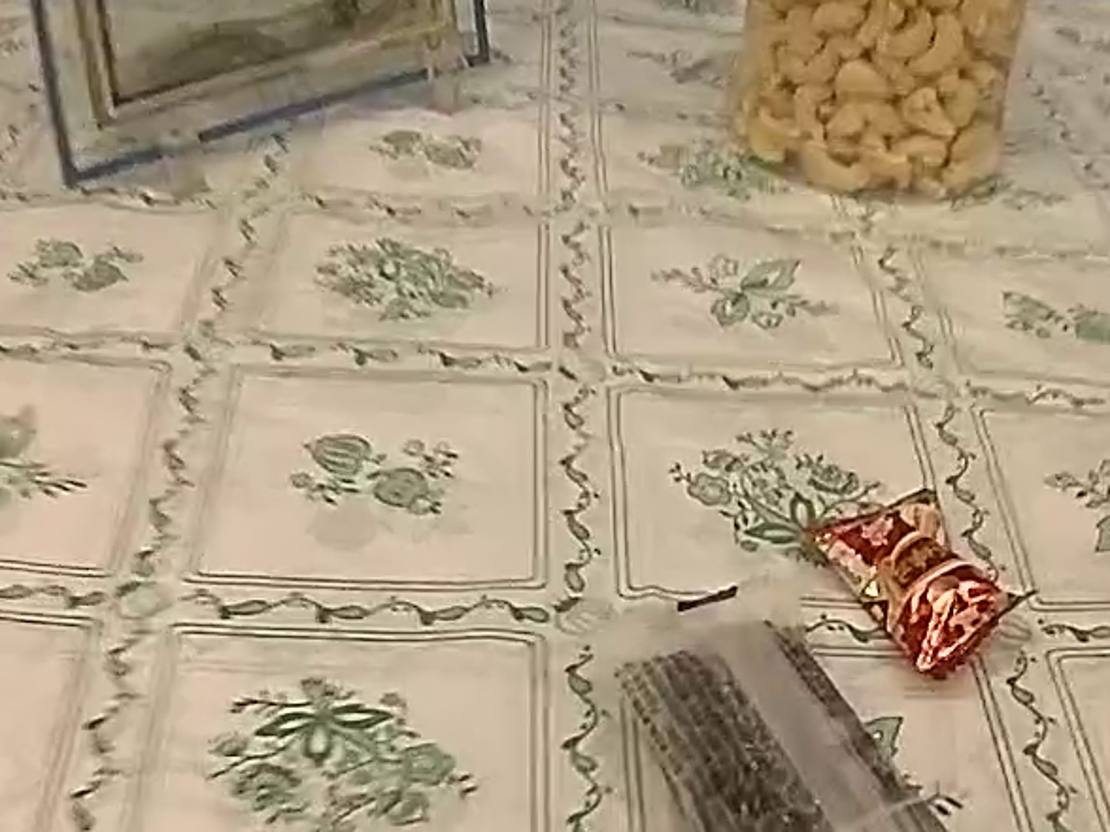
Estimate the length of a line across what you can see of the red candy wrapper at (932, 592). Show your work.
Physical size ≈ 4.3 cm
Edge pixels: (861, 509), (978, 645)
Size in pixels = √((978 - 861)² + (645 - 509)²) = 179 px
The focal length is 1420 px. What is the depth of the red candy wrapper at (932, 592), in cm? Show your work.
Depth = focal length × physical size / size in pixels = 1420 × 4.3 / 179 = 34.1 cm
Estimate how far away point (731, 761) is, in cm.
26.6
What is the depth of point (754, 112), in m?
0.480
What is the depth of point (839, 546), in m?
0.333
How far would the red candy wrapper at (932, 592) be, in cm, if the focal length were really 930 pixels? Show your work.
Depth = focal length × physical size / size in pixels = 930 × 4.3 / 179 = 22.3 cm
